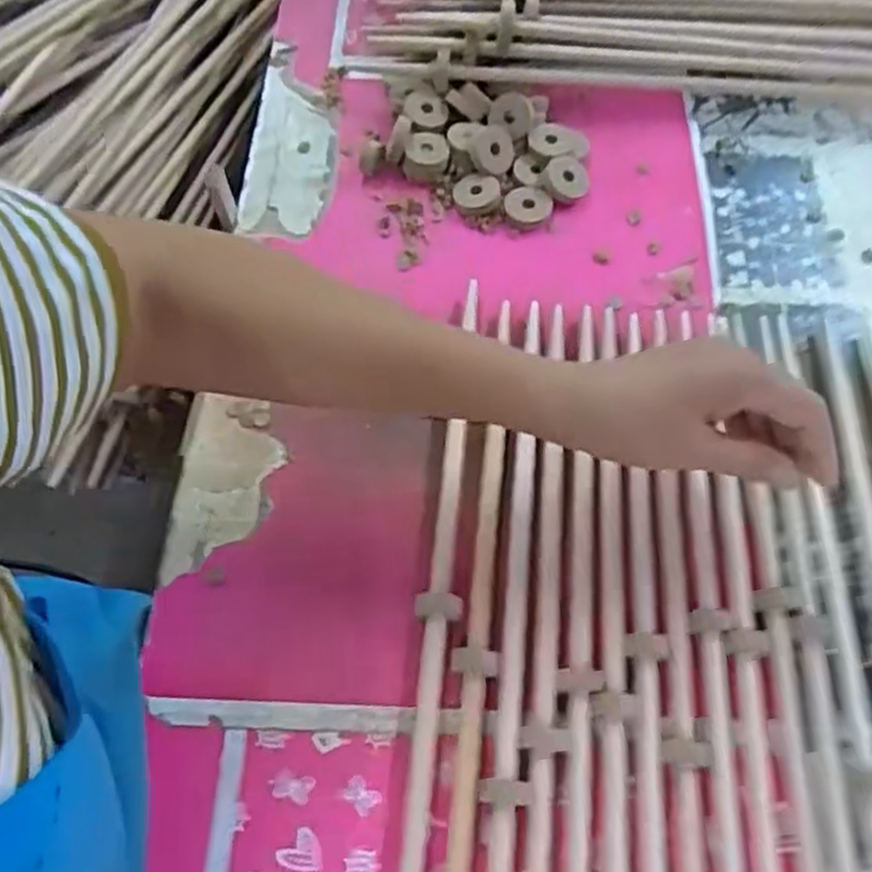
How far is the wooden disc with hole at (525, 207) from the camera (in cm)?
58.5
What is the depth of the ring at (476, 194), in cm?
59.0
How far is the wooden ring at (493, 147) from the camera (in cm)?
59.4
